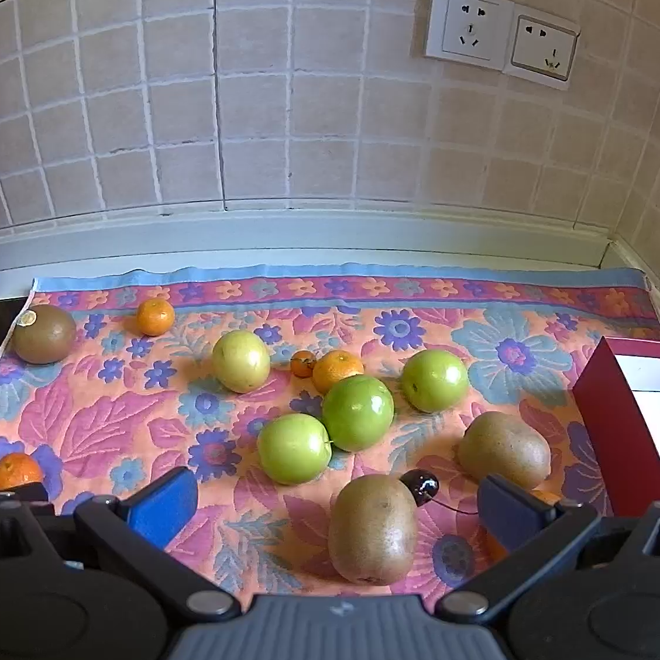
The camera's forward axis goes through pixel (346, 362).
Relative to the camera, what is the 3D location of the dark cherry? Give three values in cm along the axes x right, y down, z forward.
[5.5, 7.6, 27.8]
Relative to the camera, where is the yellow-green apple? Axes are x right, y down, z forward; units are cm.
[-7.3, -0.7, 31.9]
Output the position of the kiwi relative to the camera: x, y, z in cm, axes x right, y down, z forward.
[1.8, 8.6, 22.5]
